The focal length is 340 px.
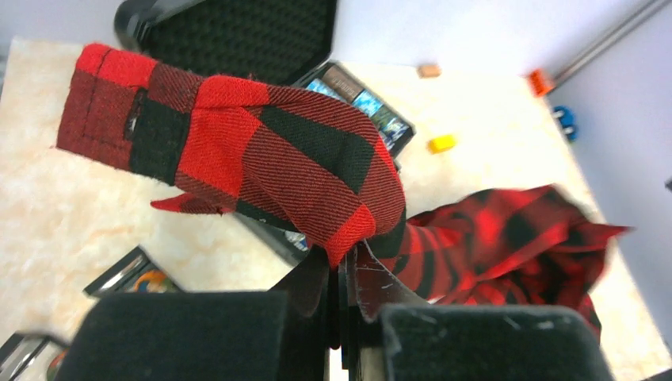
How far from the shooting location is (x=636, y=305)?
0.693 metres

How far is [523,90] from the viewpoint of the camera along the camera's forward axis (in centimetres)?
86.8

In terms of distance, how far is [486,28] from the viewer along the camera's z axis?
707mm

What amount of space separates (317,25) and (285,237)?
13.44 inches

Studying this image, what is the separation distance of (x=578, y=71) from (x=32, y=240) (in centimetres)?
115.0

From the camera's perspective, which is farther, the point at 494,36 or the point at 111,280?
the point at 494,36

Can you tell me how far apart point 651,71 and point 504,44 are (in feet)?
1.022

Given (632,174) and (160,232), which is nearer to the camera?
(160,232)

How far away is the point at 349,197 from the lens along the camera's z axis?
0.107 metres

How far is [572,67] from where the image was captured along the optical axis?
2.838 ft

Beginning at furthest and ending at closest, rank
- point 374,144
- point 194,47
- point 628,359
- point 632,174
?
point 632,174, point 628,359, point 194,47, point 374,144

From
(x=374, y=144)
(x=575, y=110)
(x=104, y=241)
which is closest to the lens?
(x=374, y=144)

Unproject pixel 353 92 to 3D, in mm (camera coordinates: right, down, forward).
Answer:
(21, -173, 604)

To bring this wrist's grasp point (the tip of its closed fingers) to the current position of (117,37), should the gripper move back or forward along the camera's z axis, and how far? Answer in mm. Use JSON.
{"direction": "forward", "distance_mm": 169}

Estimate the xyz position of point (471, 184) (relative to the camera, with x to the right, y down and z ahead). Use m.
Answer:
(0.260, -0.012, 0.687)

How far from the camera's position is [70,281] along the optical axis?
42.2 centimetres

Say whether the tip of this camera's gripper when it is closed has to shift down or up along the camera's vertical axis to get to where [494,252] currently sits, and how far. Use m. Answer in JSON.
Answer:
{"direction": "down", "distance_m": 0.051}

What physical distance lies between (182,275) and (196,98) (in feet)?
1.386

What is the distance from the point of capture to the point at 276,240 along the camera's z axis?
46.9 cm

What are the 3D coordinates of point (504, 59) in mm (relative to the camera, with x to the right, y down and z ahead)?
(388, -313, 811)

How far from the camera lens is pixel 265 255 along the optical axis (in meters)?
0.508

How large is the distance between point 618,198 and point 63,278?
1076mm

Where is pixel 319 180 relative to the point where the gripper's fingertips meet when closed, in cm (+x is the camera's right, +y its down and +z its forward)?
(-0.7, -2.2, -4.3)

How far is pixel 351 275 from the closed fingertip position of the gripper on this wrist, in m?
0.057

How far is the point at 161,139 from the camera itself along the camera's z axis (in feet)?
0.356

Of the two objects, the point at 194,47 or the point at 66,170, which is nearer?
the point at 194,47

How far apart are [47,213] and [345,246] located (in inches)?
20.20
